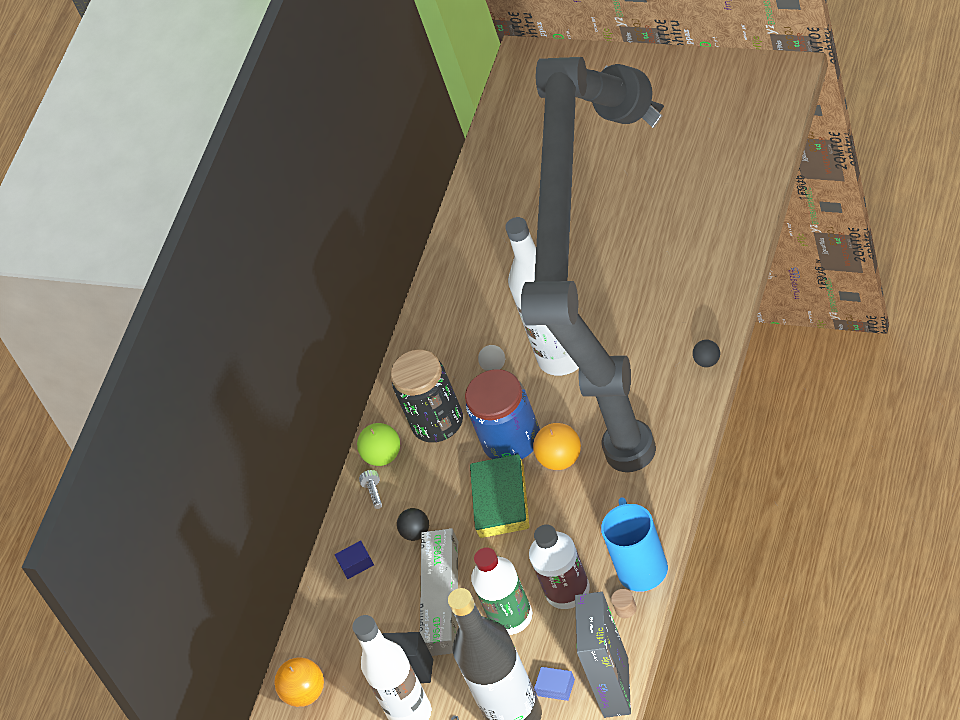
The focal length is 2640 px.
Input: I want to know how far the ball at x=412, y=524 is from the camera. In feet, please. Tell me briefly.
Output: 12.1 feet, roughly.
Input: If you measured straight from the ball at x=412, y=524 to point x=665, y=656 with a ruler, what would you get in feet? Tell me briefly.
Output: It's about 2.7 feet.
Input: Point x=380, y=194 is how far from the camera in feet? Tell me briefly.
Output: 13.9 feet from the camera.
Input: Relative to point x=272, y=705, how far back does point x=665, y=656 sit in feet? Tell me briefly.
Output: Around 2.5 feet, I think.
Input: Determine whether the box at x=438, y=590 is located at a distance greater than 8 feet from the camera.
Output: yes
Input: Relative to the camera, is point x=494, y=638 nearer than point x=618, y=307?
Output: yes
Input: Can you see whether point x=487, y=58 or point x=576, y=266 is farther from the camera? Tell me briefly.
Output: Probably point x=487, y=58.
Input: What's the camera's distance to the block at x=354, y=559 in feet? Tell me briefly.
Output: The depth is 12.1 feet.
